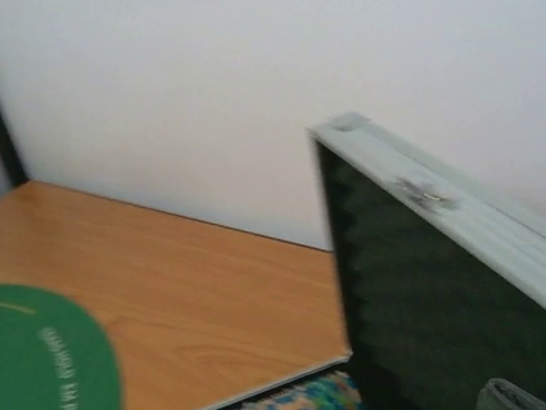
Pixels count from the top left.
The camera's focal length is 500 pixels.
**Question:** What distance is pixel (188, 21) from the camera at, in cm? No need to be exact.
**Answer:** It's about 54 cm away.

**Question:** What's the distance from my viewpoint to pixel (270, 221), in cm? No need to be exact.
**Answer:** 64 cm from the camera.

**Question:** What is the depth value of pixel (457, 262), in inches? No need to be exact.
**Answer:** The depth is 8 in.

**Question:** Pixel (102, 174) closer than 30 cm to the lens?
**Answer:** No

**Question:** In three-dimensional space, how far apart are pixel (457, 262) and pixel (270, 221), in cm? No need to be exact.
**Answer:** About 43 cm apart.

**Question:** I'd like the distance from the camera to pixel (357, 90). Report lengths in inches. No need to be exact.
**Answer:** 19 in, roughly.

